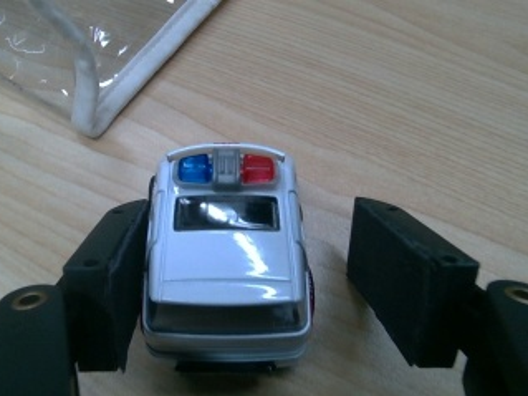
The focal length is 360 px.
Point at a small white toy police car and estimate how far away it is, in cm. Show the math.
Pixel: (229, 280)
Opposite edges: (225, 362), (233, 145)
Apparent size = √((233 − 225)² + (362 − 145)²) = 217 px
True size ≈ 4.8 cm
Distance = focal length × true size / apparent size = 360 × 4.8 / 217 = 8.0 cm
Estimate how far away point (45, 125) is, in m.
0.14
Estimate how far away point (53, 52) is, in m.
0.16
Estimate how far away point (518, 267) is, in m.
0.11
